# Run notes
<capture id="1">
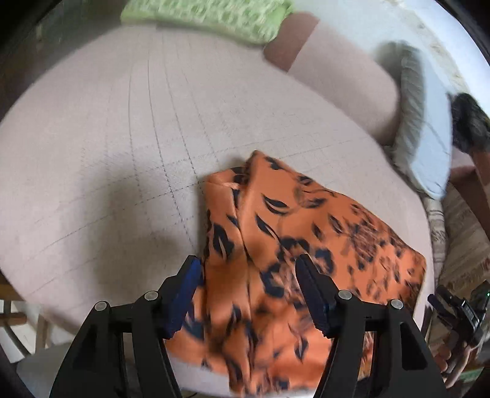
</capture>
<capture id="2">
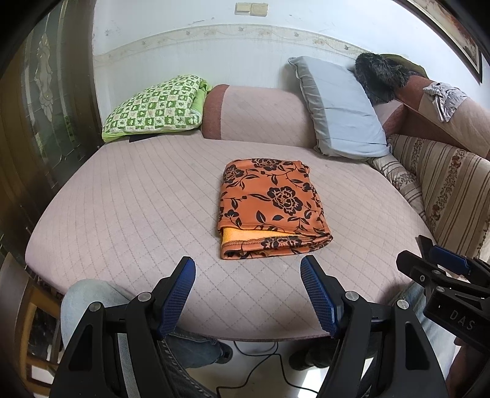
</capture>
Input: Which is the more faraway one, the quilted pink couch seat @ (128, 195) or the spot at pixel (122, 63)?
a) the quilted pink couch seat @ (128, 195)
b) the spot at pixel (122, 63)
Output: b
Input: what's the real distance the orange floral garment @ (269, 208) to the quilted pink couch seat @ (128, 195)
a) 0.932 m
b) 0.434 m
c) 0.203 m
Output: b
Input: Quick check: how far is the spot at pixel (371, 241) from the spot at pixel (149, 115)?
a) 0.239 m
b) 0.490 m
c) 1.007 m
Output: c
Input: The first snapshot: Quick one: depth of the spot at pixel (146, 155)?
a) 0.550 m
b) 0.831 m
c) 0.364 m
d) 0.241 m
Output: d
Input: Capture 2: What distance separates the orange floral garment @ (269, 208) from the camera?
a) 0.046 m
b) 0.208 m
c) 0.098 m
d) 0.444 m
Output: d
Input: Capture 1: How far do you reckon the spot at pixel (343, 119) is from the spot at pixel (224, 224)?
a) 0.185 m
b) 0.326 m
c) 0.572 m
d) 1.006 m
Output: c
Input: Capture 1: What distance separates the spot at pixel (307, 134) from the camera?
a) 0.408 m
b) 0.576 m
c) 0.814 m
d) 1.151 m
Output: a
